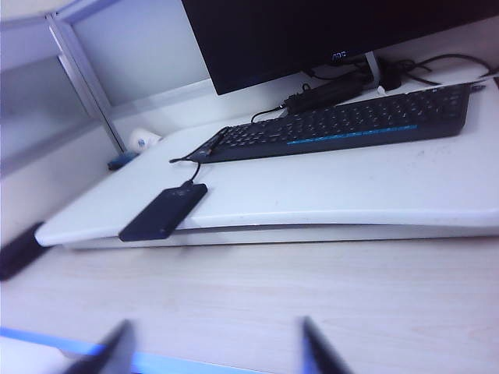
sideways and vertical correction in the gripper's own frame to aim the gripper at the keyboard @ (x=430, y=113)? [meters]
0.225 meters to the right, 0.076 meters down
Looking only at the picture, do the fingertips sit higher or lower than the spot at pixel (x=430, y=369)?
higher
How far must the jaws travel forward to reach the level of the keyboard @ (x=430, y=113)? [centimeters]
37.6 centimeters
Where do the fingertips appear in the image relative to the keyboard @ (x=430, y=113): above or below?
below
